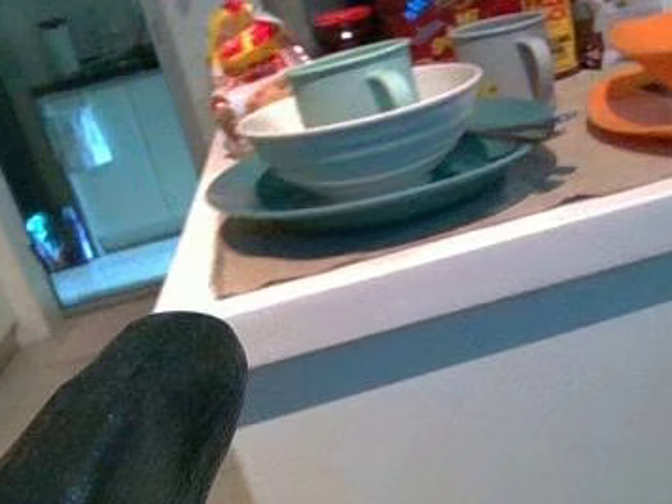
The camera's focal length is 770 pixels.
Compare the point at (x=589, y=146) with the point at (x=515, y=207): which one is closer to the camera?
[A] the point at (x=515, y=207) [B] the point at (x=589, y=146)
Answer: A
Find the depth of the point at (x=671, y=148).
[A] 22.0 centimetres [B] 47.6 centimetres
Answer: B
how far is it the point at (x=671, y=148) to the point at (x=589, y=146)
[A] 3.6 centimetres [B] 14.9 centimetres [C] 9.3 centimetres [D] 5.8 centimetres
Answer: D
